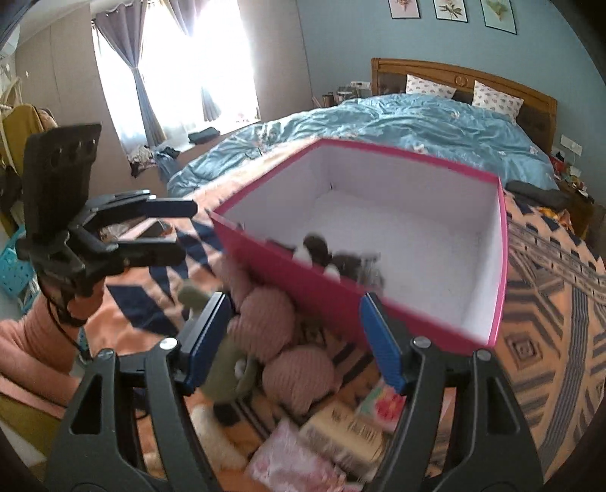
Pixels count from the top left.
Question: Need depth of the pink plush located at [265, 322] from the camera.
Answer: 18.7 cm.

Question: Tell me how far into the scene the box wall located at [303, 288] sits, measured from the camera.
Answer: 19.8 cm.

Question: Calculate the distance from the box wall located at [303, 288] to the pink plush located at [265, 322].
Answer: 4.4 cm.

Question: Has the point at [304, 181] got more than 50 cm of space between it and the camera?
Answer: No.

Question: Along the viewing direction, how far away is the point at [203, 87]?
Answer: 186.9 cm.

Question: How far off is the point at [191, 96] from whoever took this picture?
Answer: 188.2 cm.

